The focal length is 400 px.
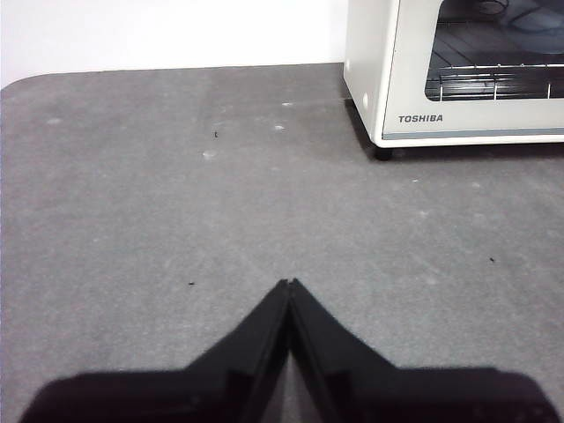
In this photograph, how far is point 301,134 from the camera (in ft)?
1.540

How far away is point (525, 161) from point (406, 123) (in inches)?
5.46

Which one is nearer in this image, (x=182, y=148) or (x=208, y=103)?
(x=182, y=148)

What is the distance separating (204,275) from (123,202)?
0.410 ft

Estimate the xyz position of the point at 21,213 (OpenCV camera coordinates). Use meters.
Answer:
(-0.229, 0.001, 0.344)

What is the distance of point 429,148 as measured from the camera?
43.6 centimetres

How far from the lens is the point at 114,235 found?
32.0cm

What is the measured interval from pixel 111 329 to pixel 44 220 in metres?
0.145

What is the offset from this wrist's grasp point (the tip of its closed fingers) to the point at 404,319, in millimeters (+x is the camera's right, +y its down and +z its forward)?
(71, 38, 129)

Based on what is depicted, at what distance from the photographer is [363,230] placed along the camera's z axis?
0.325 metres

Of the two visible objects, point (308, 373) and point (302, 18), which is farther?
point (302, 18)

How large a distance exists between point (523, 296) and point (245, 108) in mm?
390

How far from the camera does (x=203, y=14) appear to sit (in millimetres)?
634

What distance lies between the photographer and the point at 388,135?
38.4 centimetres

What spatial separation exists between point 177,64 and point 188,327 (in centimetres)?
54.4

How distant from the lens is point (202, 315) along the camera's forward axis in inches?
10.05

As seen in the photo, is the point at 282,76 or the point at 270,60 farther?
the point at 270,60

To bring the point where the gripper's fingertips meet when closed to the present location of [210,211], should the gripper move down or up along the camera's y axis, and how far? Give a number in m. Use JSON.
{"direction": "up", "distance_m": 0.030}

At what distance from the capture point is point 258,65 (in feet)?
2.232

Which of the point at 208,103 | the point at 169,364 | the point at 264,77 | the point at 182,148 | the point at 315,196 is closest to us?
the point at 169,364

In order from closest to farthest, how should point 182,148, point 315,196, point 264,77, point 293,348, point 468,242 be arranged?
point 293,348 < point 468,242 < point 315,196 < point 182,148 < point 264,77

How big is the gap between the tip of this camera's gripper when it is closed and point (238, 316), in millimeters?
140

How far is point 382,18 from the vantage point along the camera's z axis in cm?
34.1

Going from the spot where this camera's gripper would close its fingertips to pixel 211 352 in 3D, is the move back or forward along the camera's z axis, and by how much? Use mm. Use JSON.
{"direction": "back", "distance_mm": 38}

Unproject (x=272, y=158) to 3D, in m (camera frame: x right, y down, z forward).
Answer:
(-0.017, -0.057, 0.422)

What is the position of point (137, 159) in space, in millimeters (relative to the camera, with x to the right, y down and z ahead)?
(-157, -55, 419)

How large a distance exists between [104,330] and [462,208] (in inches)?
11.48
